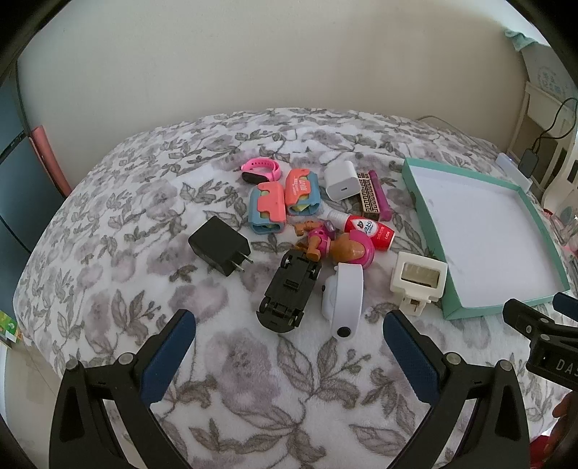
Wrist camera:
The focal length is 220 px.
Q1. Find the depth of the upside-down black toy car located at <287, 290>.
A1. 18.0 centimetres

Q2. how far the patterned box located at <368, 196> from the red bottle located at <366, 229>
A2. 5.9 centimetres

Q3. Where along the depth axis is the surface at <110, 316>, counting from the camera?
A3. 19.2 centimetres

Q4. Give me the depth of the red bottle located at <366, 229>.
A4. 21.8 centimetres

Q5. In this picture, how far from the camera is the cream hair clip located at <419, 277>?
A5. 18.2 centimetres

